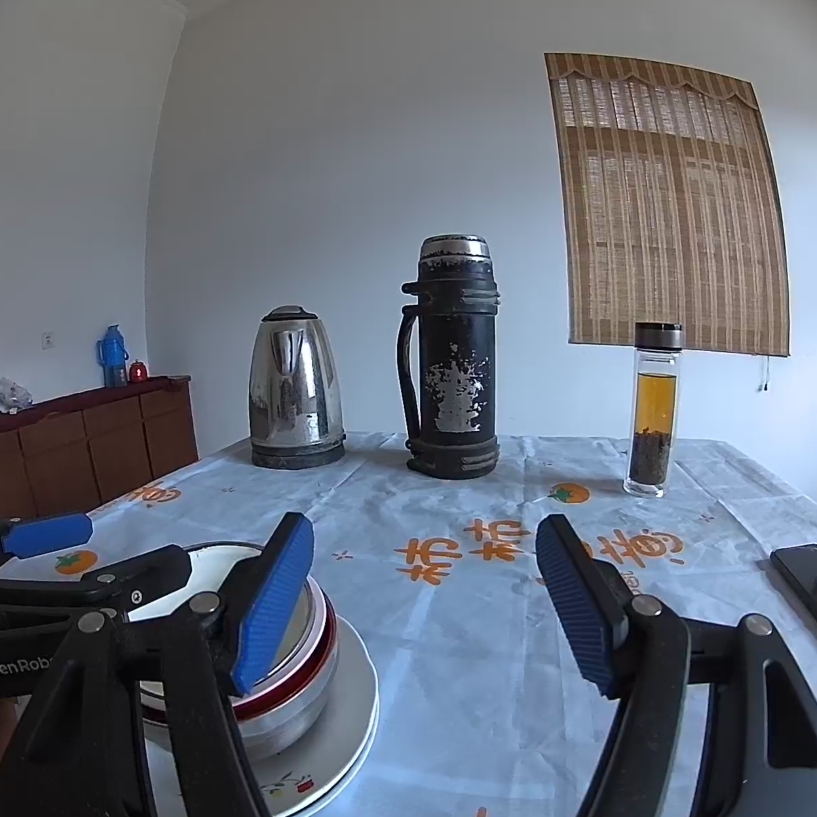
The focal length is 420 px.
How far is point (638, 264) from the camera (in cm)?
160.3
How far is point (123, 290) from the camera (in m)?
2.107
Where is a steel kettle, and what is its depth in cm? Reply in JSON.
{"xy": [295, 404], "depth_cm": 61.9}
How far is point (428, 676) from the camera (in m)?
0.223
